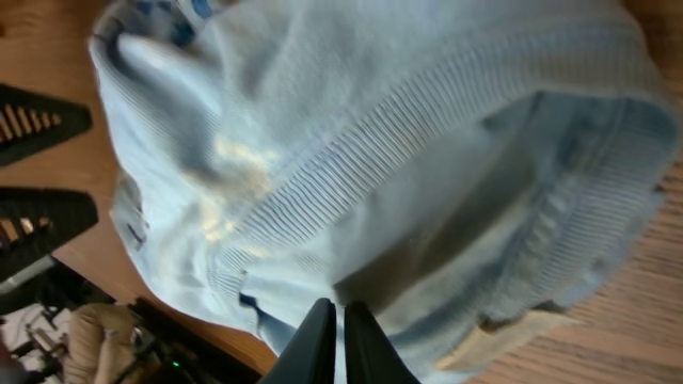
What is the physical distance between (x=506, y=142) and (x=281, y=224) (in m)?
0.064

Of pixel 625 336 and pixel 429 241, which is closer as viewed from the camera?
pixel 429 241

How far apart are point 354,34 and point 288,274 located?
6.8 centimetres

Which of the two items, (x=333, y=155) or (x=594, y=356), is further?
(x=594, y=356)

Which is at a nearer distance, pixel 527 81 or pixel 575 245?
pixel 527 81

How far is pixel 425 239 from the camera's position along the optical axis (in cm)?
10.1

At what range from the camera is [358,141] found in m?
0.081

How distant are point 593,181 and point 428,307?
5.8 cm

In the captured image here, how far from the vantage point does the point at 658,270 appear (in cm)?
11.5

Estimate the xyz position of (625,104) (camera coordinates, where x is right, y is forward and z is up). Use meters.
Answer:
(0.073, 0.087, 0.022)

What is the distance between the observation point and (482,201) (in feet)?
0.323

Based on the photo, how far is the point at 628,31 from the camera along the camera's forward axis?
78 millimetres

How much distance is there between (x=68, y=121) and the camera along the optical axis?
20.1 cm

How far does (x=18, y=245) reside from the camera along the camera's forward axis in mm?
129

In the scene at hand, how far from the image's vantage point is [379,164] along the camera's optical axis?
8.3cm

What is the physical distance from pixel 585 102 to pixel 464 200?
0.039m

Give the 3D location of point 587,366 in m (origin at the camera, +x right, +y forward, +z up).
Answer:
(0.106, 0.146, -0.075)

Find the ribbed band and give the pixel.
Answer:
(406,149)
